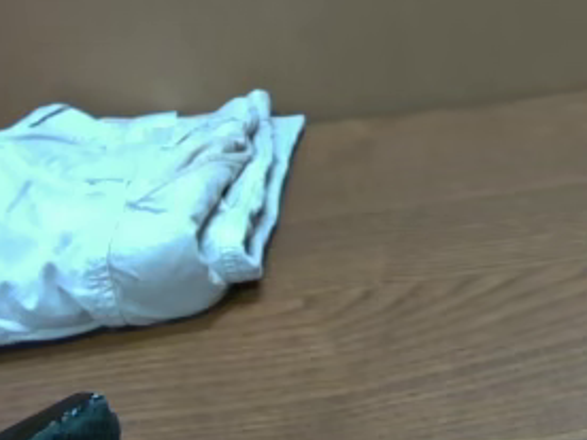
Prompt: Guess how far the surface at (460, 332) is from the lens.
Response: about 0.358 m

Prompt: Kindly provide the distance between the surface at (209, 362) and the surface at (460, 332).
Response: about 0.135 m

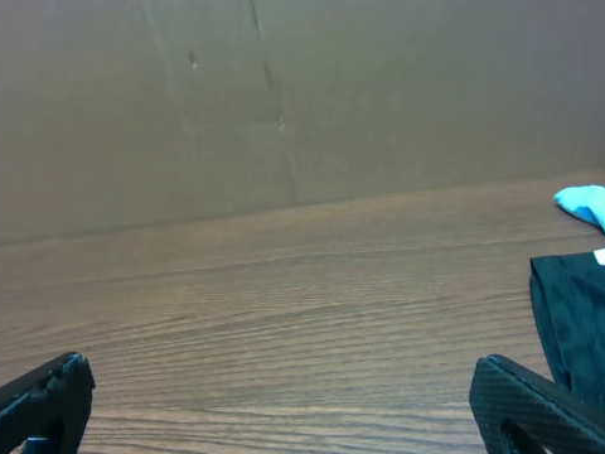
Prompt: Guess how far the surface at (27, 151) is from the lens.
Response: about 0.652 m

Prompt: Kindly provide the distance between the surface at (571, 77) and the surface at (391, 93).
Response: about 0.219 m

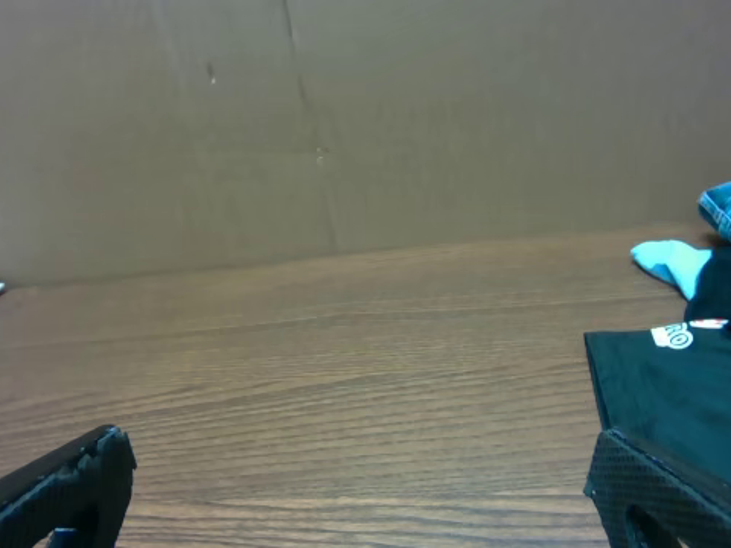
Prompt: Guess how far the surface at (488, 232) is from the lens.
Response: about 0.616 m

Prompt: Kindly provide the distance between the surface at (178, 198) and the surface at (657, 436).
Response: about 0.566 m

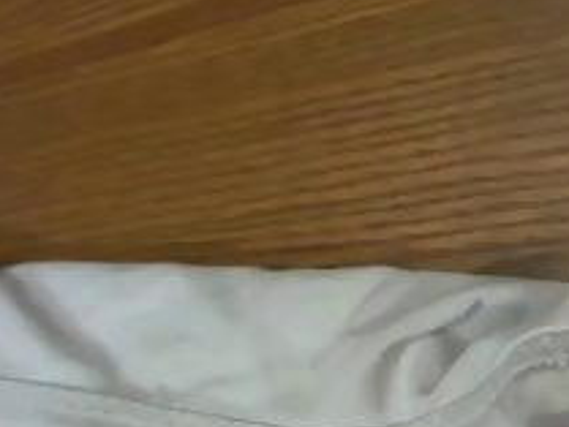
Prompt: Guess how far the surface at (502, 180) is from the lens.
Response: about 0.227 m

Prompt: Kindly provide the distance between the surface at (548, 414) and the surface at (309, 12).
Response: about 0.141 m

